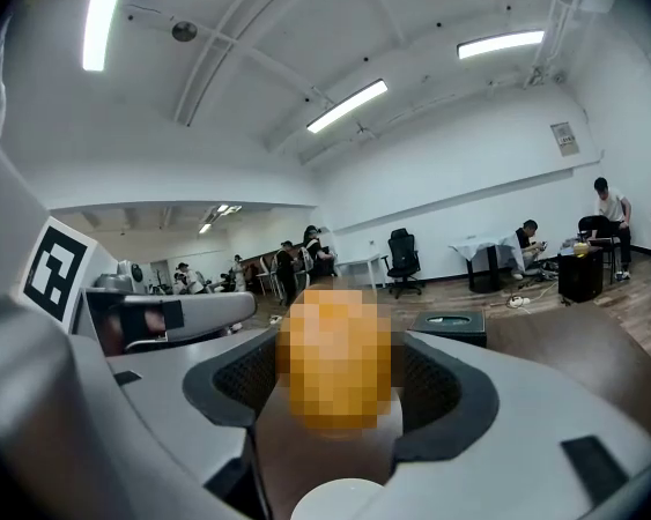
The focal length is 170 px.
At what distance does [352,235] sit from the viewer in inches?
167.12

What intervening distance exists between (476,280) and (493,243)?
115.4cm

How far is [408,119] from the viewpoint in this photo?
272.4 centimetres

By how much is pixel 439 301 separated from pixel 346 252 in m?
2.532

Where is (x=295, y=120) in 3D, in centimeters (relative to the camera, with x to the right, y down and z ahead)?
(-61.4, -266.8, 278.7)

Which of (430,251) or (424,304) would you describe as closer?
(424,304)

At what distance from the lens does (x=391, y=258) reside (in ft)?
12.210

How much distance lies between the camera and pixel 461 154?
234.6 centimetres

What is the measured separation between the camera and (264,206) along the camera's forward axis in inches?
132.76

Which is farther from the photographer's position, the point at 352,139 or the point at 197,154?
the point at 352,139

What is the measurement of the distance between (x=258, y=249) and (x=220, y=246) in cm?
200.3

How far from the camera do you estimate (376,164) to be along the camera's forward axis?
3410mm

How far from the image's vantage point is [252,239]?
7.050 meters

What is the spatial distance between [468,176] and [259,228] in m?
6.661

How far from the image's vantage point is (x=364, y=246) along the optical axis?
4077 mm

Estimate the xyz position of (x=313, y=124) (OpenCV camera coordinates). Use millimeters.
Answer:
(-197, -2038, 2213)

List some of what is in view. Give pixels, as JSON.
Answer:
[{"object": "small white plate", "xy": [339, 514]}, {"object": "fruit", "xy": [335, 359]}]

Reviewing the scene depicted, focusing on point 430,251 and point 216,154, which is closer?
point 216,154
